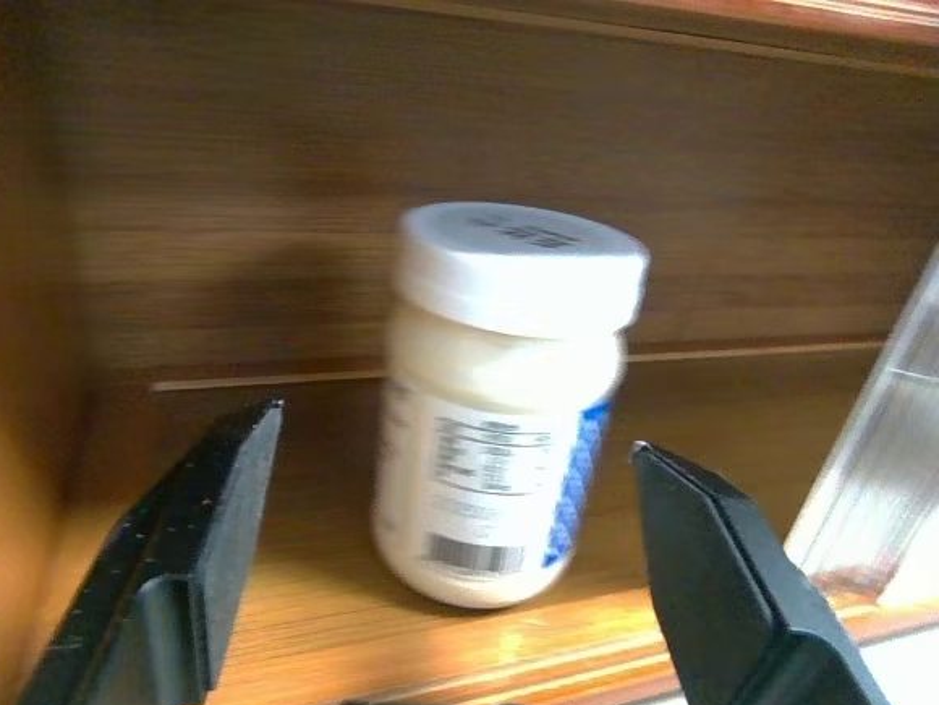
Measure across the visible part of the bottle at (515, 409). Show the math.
True size ~ 5.5 cm
Edges: (384, 393), (606, 420)
Size in the image = sqrt((606 - 384)**2 + (420 - 393)**2) = 224 px
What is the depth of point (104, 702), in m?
0.061
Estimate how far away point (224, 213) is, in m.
0.238
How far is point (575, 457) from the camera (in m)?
0.155
